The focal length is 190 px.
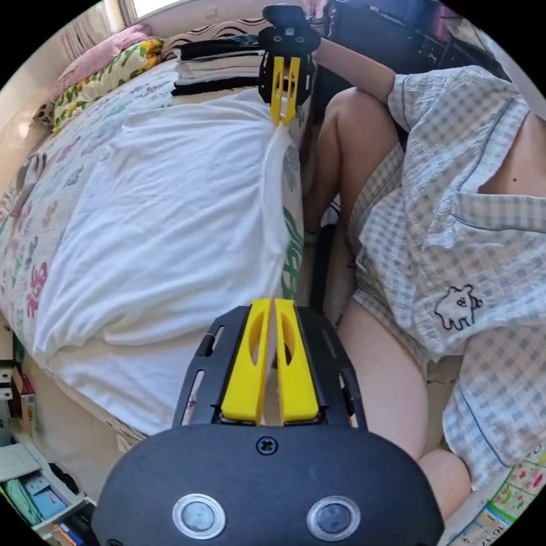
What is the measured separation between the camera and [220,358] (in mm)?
76

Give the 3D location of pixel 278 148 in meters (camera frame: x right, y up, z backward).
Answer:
(0.009, 0.210, -0.284)

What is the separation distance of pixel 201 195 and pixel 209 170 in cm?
4.3

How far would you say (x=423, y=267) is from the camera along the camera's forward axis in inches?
9.91

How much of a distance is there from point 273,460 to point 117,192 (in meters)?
0.346

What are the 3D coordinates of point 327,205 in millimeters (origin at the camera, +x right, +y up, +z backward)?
(196, 247, -660)

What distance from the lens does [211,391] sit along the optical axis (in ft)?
0.201

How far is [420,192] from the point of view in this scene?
10.61 inches

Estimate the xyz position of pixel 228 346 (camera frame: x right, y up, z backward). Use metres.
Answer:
(-0.021, -0.034, -0.083)

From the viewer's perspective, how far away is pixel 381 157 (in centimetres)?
37.5

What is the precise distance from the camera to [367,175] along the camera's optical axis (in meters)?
0.416

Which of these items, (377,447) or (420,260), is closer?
(377,447)

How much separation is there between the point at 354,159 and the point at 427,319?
40.6 centimetres

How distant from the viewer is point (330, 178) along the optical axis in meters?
0.542

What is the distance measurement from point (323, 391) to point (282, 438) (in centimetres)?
2.6

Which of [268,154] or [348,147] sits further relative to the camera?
[348,147]

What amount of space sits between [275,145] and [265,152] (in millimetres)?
30

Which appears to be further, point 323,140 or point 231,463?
point 323,140

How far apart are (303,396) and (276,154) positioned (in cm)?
32.1

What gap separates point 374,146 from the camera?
0.370 metres

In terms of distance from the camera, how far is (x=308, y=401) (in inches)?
2.29

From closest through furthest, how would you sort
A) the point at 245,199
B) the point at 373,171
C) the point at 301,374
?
the point at 301,374 < the point at 245,199 < the point at 373,171

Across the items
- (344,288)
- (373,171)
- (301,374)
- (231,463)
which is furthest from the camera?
(344,288)
